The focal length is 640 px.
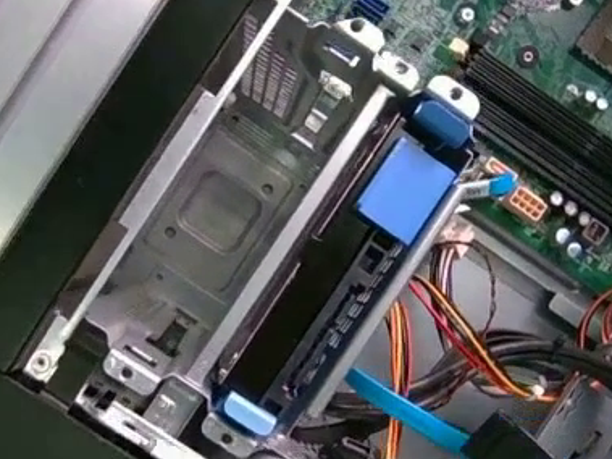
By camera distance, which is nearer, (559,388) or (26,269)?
(26,269)

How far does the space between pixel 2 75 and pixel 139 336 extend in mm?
199

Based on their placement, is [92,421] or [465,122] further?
[465,122]

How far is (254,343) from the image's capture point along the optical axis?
19.6 cm

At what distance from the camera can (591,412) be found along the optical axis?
306 millimetres

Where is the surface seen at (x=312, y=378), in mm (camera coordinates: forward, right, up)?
(202, 2, -48)

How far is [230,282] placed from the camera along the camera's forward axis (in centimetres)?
34.5

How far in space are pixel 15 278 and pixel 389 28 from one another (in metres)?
0.243

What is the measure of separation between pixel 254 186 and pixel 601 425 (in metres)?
0.208

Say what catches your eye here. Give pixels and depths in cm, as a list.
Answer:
- disk (326, 332): 19.9 cm

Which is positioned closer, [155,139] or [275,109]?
[155,139]

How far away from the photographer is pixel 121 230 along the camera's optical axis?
0.178m

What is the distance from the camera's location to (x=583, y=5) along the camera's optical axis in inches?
14.02

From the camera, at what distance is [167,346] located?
0.787 feet

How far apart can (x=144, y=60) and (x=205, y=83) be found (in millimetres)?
18

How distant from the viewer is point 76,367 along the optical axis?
6.86 inches

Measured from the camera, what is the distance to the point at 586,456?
30.7 cm

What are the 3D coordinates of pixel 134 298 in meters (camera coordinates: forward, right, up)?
(0.277, -0.076, -0.030)
